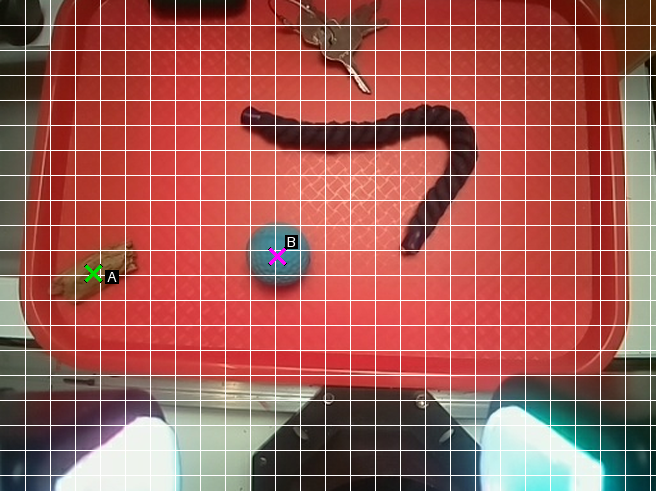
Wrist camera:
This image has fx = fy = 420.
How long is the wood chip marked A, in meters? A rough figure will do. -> 0.07
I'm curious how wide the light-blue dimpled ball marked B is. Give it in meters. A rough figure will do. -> 0.04
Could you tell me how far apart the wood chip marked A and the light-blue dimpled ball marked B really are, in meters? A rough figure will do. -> 0.13
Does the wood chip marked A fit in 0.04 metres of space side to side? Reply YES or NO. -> YES
